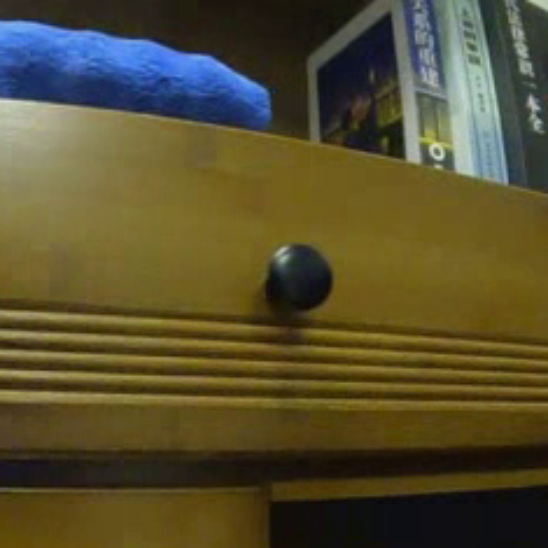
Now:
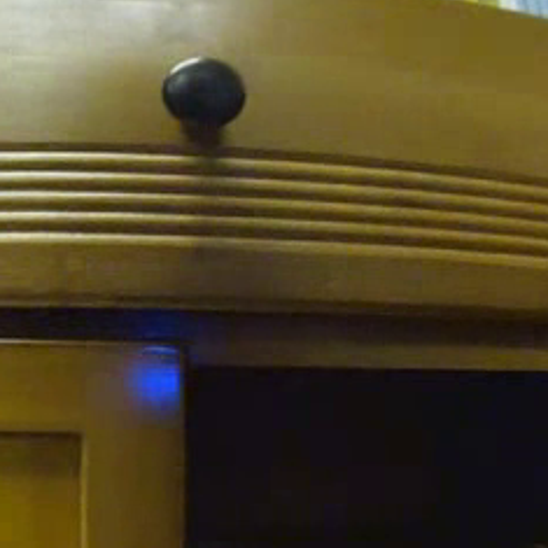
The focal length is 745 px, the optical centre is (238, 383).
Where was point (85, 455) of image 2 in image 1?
out of view
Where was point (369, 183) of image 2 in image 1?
[407, 348]
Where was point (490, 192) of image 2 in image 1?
[491, 352]
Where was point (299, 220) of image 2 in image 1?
[359, 382]
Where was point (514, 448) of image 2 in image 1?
[436, 528]
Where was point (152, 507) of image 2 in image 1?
out of view
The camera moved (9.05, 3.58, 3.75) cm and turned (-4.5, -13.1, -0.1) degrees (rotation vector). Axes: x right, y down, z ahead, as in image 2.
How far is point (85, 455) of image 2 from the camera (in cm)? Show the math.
Match in image 1: out of view, so can't triangulate
Depth ≈ 23.1 cm
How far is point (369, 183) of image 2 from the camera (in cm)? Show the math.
Match in image 1: (407, 348)
Lens distortion: too large to triangulate
Depth ≈ 23.3 cm
